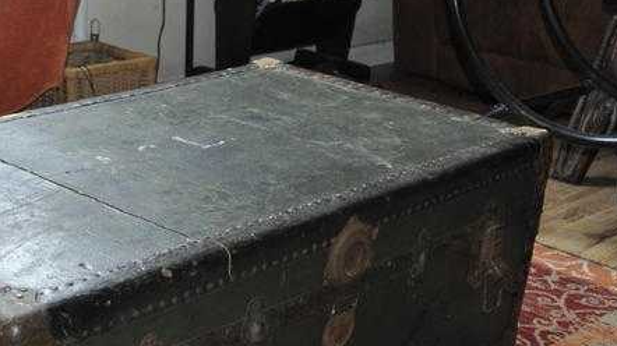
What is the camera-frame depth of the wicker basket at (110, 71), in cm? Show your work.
Edges: (64, 75), (157, 61)
Actual size across the view ≈ 23.3 cm
Size in pixels = √((157 − 64)² + (75 − 61)²) = 94 px
Focal length ≈ 1110 px
Distance from the camera = focal length × actual size / size in pixels = 1110 × 23.3 / 94 = 275.1 cm
